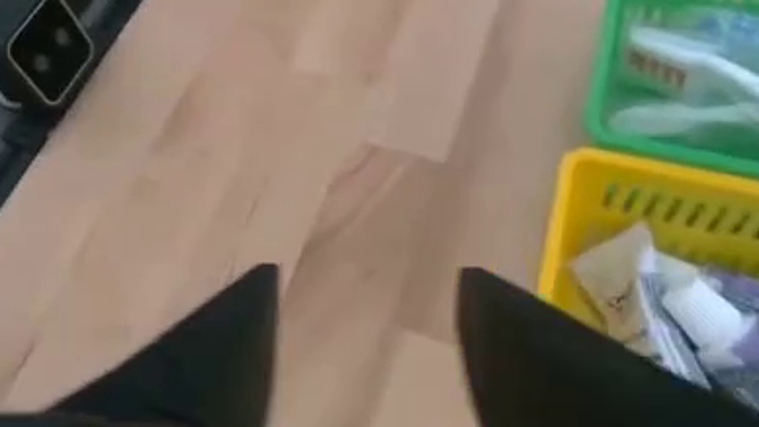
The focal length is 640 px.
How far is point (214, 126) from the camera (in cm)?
31.3
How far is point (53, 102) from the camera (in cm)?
31.7
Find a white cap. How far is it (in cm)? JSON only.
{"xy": [711, 322], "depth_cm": 20.4}
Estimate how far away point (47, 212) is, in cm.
29.9
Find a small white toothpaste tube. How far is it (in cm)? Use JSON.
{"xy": [615, 267], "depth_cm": 22.7}
